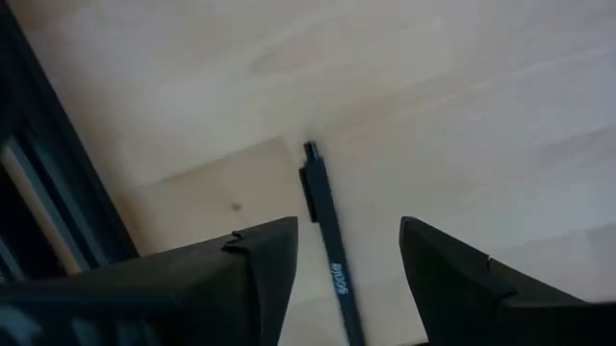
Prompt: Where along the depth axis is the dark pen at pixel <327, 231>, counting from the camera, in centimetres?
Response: 16.4

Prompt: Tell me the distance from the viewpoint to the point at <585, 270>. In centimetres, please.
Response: 15.9

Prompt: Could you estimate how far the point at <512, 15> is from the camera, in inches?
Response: 5.2

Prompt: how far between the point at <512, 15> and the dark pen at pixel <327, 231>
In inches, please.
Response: 5.1

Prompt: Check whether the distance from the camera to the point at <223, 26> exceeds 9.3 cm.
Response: yes

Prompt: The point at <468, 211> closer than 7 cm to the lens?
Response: no

